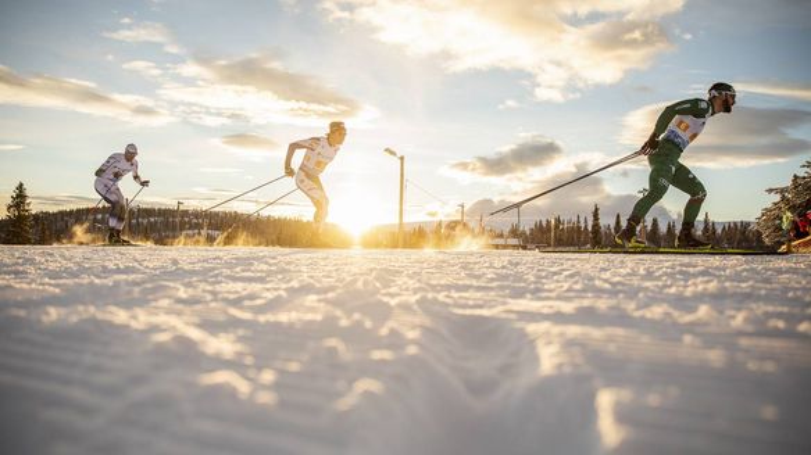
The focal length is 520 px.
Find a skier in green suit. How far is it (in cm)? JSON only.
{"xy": [670, 165], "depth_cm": 448.4}
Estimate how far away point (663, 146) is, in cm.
449.2
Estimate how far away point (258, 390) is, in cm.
142.0
